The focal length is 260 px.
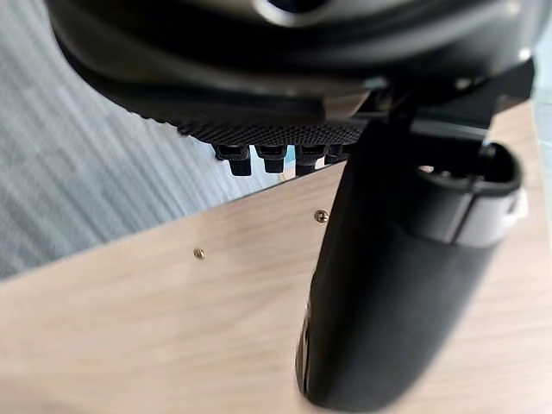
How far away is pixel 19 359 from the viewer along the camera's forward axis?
0.277 m

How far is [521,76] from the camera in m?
0.042

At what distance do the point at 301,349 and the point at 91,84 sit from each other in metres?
0.099

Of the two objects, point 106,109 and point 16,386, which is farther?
point 106,109

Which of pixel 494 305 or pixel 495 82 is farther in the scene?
pixel 494 305

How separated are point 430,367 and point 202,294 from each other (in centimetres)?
17.5

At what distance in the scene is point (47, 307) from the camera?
0.797 feet

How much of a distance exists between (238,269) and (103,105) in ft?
3.453

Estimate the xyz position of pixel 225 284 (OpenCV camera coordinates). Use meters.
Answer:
(-0.047, 0.049, 0.197)

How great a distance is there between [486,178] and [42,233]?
2.953ft

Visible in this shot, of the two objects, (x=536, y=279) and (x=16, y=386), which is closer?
(x=536, y=279)

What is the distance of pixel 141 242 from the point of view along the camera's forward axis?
0.202m

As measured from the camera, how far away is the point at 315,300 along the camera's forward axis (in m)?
0.070

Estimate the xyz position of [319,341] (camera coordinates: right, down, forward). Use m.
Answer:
(0.008, 0.032, 0.068)

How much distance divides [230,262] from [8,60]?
963 millimetres

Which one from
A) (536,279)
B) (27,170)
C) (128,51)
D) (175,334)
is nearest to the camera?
(128,51)

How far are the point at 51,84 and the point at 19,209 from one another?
40.6 cm

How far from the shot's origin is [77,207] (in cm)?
75.2

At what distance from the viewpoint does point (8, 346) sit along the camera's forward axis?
10.82 inches

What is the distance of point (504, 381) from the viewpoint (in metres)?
0.175

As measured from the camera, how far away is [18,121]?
26.11 inches

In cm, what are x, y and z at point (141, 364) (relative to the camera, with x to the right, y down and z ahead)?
(-13.6, 13.5, 24.1)

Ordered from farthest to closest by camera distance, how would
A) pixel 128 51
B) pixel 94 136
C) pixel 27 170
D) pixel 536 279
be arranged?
pixel 94 136 → pixel 27 170 → pixel 536 279 → pixel 128 51
